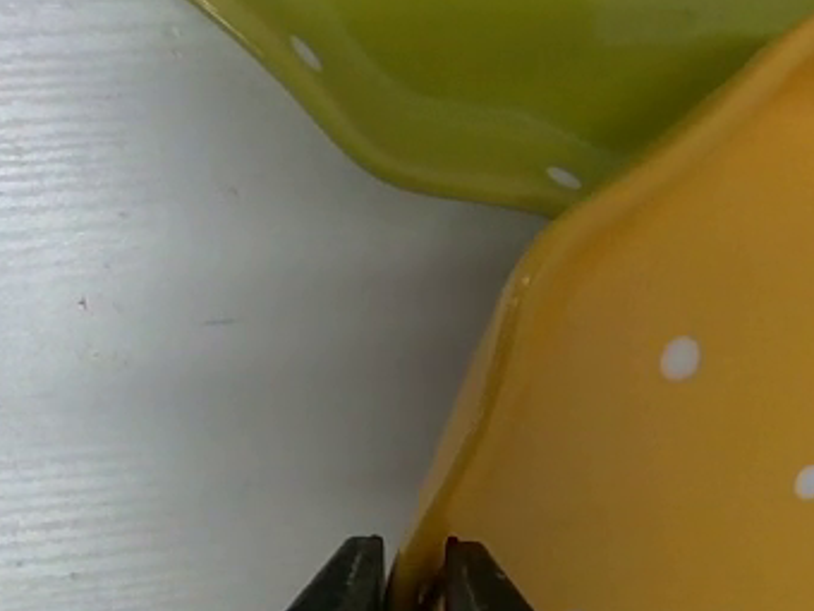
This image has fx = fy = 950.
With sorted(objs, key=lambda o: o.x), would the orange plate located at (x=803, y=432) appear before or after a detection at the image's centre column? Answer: After.
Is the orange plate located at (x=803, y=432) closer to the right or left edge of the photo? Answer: Right.
